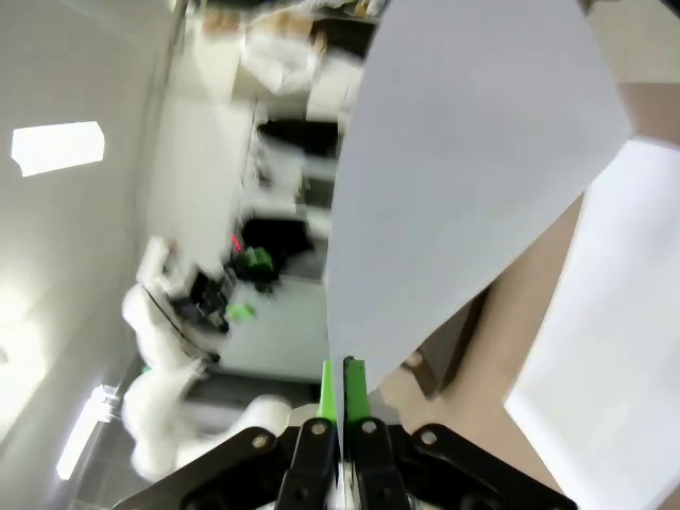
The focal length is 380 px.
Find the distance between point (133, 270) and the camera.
Approximately 421 centimeters.

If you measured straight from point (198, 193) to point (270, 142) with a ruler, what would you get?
Close to 105 centimeters.

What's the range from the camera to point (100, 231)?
I'd say 317 centimeters.

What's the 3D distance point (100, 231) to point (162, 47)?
My estimate is 213 centimeters.

